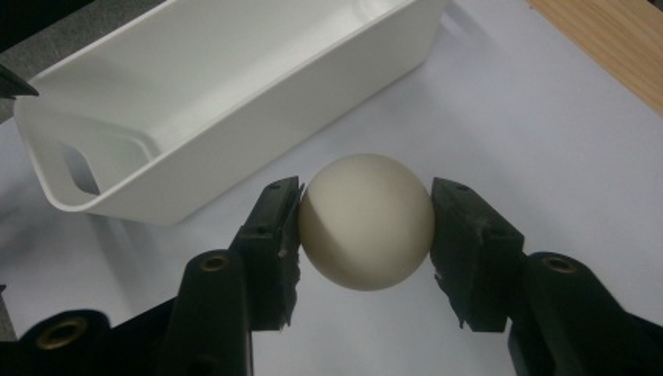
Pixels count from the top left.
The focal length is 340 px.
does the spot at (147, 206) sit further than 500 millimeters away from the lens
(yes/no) No
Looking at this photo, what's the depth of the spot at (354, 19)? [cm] Roughly 30.4 centimeters
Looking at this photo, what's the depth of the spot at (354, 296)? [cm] Roughly 24.7 centimeters
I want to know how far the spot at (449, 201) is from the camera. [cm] Roughly 8.7 centimeters
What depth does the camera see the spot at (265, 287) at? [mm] Roughly 75 millimeters
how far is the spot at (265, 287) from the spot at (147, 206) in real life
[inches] Roughly 6.9 inches
